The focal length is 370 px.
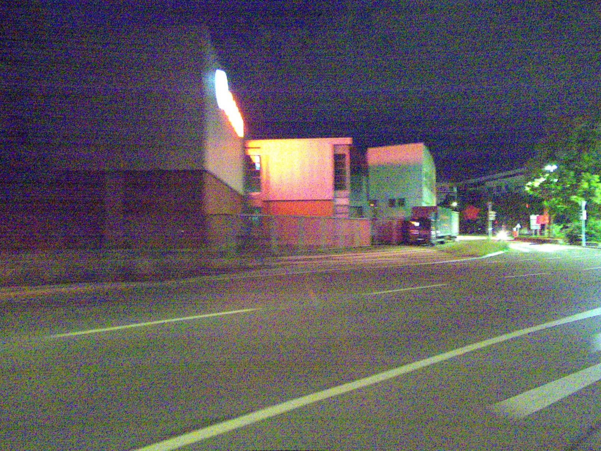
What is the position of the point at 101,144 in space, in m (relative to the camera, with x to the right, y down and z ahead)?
(-10.34, -4.05, 18.93)

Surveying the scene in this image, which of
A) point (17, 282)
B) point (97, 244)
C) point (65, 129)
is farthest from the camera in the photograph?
point (65, 129)

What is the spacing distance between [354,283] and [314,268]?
9.33 feet

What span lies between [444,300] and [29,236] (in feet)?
67.4

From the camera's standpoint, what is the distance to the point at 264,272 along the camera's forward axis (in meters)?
10.8

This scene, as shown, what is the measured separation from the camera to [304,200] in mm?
34241

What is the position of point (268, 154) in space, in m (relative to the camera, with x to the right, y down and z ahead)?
(-2.92, -6.29, 34.07)

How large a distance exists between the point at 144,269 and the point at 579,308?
31.3 ft

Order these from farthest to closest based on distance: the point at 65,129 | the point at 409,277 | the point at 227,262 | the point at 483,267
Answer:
the point at 65,129 → the point at 483,267 → the point at 227,262 → the point at 409,277

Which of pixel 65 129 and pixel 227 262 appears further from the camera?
pixel 65 129

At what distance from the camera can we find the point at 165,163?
19006 millimetres

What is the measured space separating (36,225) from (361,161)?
3756 cm

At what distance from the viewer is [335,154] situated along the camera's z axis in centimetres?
3971

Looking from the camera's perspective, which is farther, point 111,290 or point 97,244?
point 97,244

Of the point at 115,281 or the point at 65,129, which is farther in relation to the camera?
the point at 65,129

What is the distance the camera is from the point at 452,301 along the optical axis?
24.1 feet

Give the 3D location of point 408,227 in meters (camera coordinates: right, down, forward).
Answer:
(10.45, 0.16, 36.19)

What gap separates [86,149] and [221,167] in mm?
7650

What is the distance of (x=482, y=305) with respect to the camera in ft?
23.1

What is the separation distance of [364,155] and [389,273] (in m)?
40.9

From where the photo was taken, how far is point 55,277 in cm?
807

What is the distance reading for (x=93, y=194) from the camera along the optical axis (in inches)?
748

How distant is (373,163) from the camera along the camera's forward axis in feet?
155
